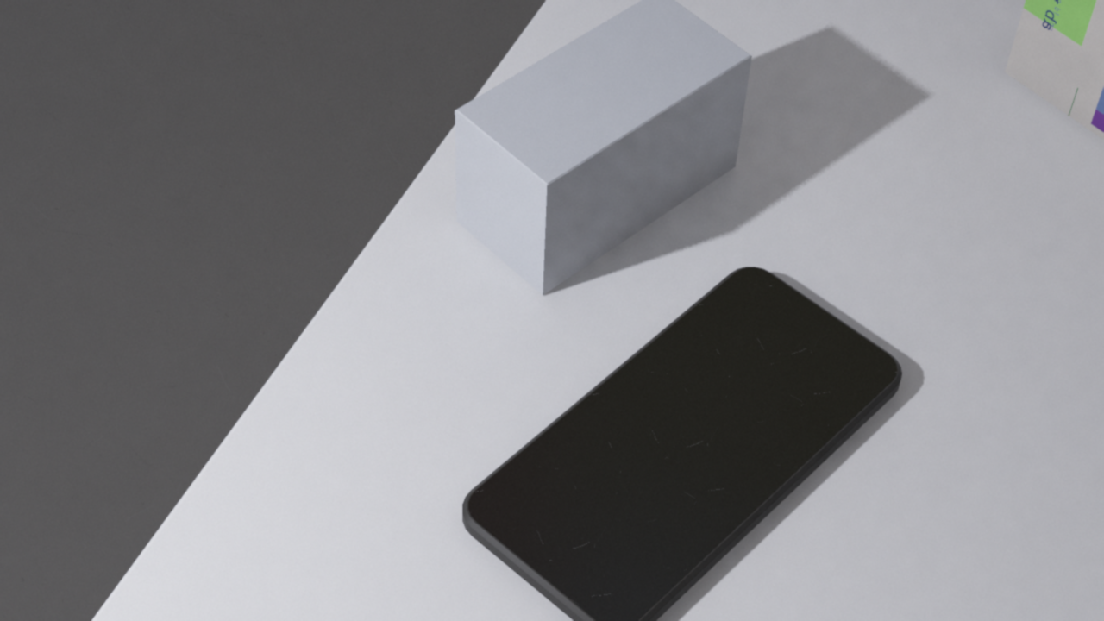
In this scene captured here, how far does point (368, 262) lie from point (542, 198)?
0.08 metres

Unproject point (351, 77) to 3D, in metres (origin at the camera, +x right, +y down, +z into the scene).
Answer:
(-0.195, -0.227, 1.842)

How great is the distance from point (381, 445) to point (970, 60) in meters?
0.30

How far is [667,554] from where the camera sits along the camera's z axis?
61.0 cm

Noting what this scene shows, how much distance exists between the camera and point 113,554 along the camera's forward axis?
1484mm

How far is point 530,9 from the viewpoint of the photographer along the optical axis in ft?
6.28

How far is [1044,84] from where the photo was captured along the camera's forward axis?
0.76m

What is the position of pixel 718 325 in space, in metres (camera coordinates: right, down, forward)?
(0.059, 0.005, 0.672)

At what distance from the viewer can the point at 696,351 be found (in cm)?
66.4

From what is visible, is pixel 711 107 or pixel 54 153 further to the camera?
pixel 54 153

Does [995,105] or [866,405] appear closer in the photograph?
[866,405]

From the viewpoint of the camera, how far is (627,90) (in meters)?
0.68

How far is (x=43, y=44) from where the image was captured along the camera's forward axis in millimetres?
1859

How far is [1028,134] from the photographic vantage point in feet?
2.46

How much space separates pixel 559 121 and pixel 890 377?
146mm

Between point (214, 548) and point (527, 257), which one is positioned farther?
point (527, 257)

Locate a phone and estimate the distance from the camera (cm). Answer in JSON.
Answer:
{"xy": [680, 450], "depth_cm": 63.6}

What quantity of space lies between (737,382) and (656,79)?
114 millimetres
